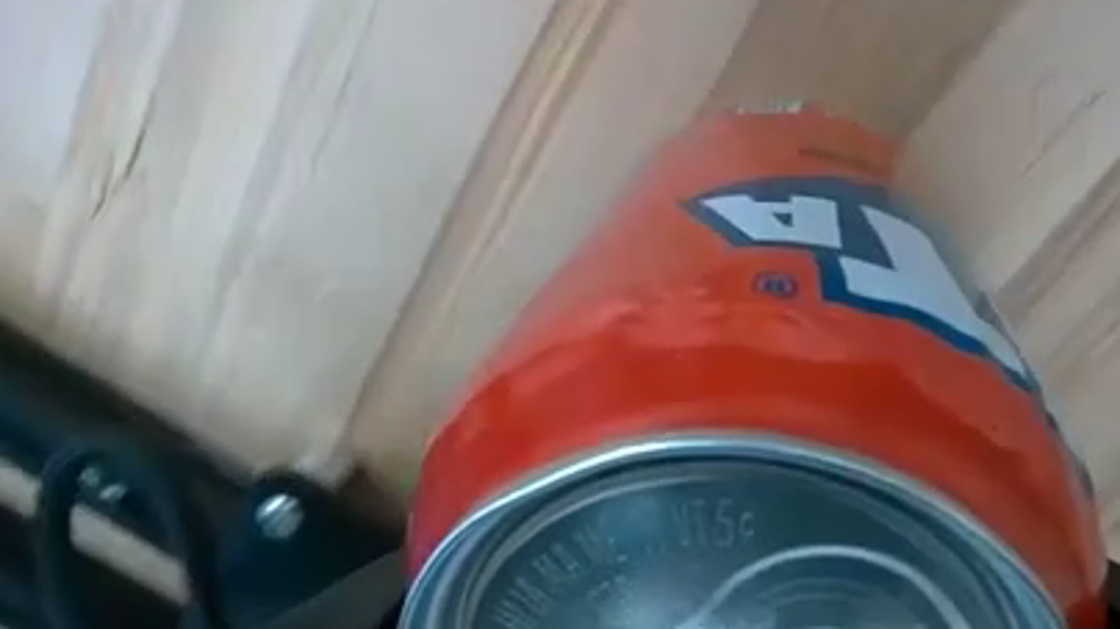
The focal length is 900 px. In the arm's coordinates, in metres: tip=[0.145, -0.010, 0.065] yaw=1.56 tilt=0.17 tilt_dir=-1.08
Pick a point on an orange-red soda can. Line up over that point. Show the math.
Orange-red soda can: pixel (758, 605)
Where the gripper would land: (731, 577)
Offset right in the image ~ 0.004 m
Offset up in the image ~ 0.020 m (measured parallel to the ground, though from here the point appears below the landing spot)
Image right, in the arm's axes = (cos(yaw), sin(yaw)) = (cos(1.56), sin(1.56)) = (0.011, 1.000)
Image up, in the arm's axes = (-sin(yaw), cos(yaw)) = (-1.000, 0.011)
Move = offset right * image right + offset up * image up = 0.004 * (0.011, 1.000) + 0.020 * (-1.000, 0.011) = (-0.020, 0.004) m
New position = tip + move = (0.145, -0.010) + (-0.020, 0.004) = (0.125, -0.006) m
Distance to move = sqrt((-0.020)**2 + 0.004**2) = 0.02040 m
Already lined up (within 0.02 m)? 0.02040 >= 0.02, so no
